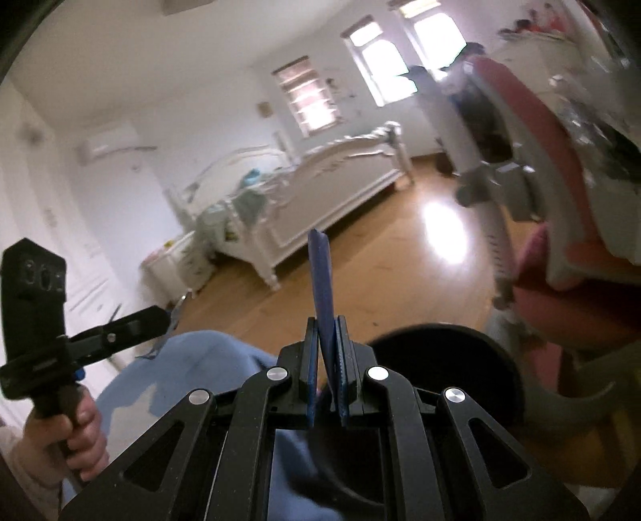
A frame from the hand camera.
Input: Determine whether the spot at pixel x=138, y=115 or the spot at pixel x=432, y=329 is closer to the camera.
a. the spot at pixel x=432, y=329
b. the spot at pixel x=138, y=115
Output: a
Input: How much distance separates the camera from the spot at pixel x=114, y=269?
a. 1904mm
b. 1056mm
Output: a
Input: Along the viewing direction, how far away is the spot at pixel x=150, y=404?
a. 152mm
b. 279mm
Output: b
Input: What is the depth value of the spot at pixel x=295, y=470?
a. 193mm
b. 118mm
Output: a
